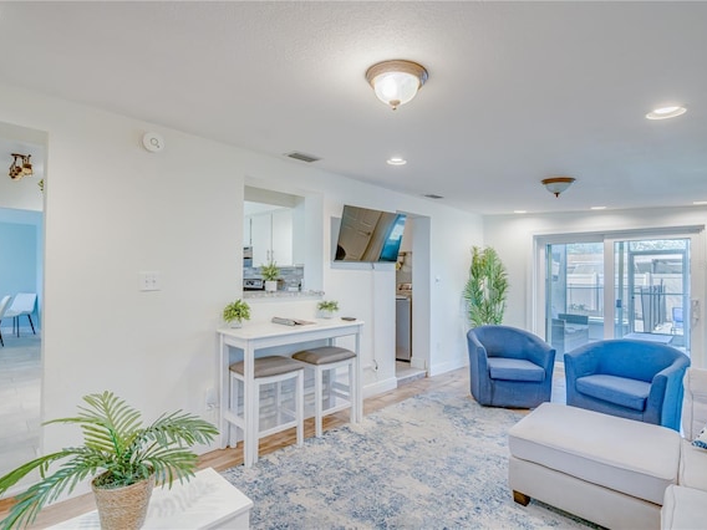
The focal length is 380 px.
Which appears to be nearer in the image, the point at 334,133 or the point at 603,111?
the point at 603,111

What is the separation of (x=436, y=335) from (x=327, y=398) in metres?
2.10

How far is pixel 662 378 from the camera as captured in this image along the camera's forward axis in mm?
2916

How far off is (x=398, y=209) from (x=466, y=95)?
257 centimetres

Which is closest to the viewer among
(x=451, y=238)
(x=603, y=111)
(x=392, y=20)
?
(x=392, y=20)

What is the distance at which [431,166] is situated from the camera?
347 centimetres

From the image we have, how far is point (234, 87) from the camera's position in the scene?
79.7 inches

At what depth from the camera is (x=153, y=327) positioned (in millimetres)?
2565

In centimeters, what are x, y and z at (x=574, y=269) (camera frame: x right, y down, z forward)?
(332, 7, 586)

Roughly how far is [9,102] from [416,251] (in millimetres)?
4320

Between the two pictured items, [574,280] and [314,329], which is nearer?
[314,329]

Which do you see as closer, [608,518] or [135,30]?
[135,30]

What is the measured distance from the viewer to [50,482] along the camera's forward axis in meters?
1.09

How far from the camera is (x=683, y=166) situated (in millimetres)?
3292

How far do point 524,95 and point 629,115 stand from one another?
0.76 meters

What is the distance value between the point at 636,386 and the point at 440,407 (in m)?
1.67

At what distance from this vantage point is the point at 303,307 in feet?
11.8

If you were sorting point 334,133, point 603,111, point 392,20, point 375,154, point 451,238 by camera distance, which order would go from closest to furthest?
point 392,20 < point 603,111 < point 334,133 < point 375,154 < point 451,238

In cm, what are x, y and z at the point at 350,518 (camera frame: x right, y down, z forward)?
(-2, 139, 211)

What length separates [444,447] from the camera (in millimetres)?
2992

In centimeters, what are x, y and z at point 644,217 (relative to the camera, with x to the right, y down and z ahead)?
(386, -64, 521)

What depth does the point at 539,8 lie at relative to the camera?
1392 mm

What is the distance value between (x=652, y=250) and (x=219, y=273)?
5618mm
